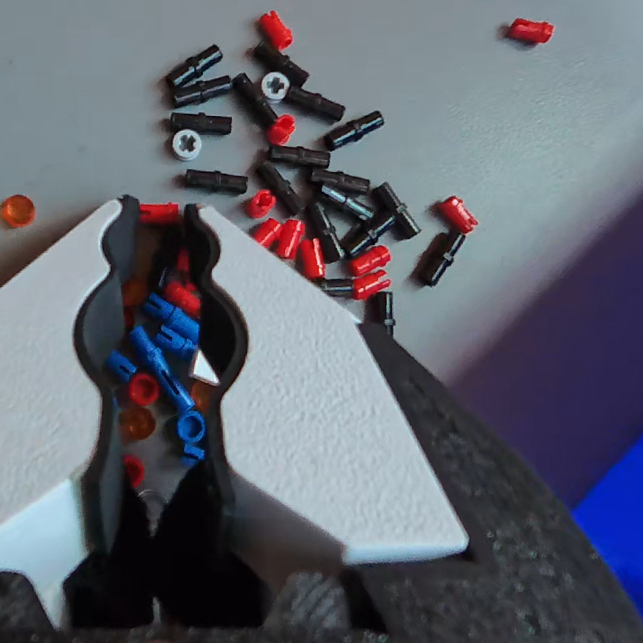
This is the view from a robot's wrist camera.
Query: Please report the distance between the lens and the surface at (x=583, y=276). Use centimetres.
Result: About 18.6 cm.
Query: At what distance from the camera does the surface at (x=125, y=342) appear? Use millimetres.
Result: It's roughly 142 mm from the lens.
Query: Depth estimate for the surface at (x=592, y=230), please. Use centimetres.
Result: 18.7 cm, roughly.
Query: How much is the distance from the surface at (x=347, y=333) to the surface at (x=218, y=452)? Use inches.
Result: Estimated: 1.3 in.
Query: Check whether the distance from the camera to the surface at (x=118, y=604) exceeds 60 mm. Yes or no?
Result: yes
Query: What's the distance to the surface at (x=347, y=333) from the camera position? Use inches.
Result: Close to 3.9 in.
